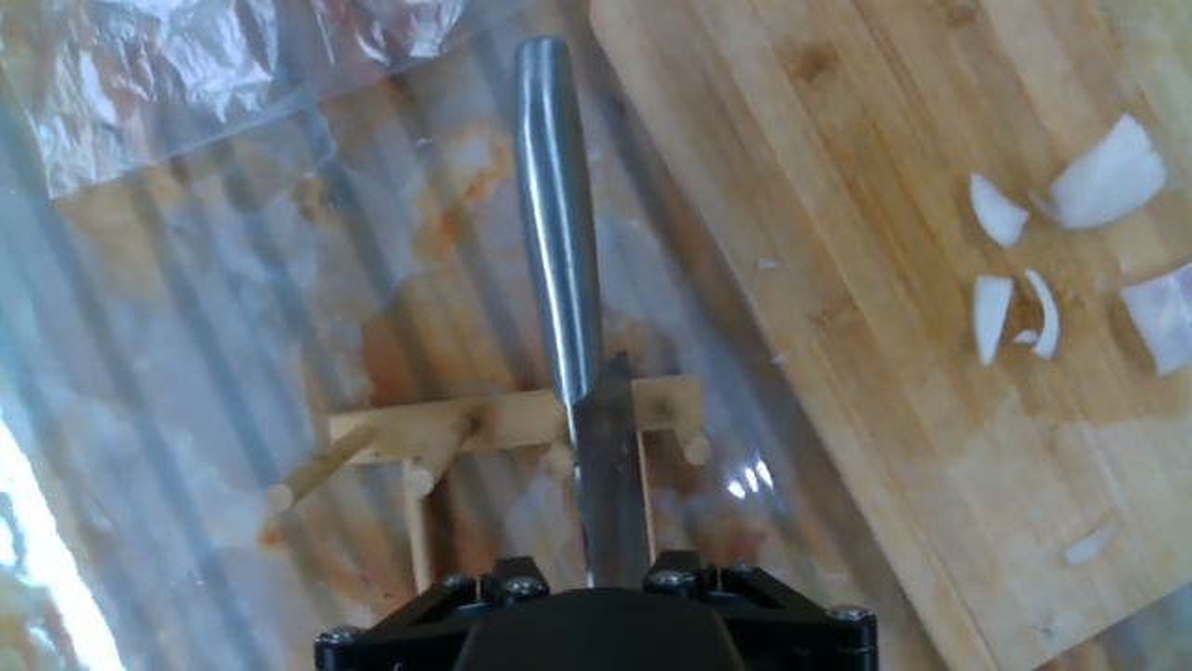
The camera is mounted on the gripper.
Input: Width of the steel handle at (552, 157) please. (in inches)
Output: Somewhere near 0.9 in.
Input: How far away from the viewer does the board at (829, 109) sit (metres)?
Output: It's 0.344 m away.
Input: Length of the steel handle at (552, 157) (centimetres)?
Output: Maybe 11.6 cm.
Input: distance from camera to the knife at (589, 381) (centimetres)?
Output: It's about 27.6 cm away.
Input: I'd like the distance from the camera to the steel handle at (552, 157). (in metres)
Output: 0.267 m, roughly.
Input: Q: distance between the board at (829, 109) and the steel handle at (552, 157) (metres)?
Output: That's roughly 0.138 m.
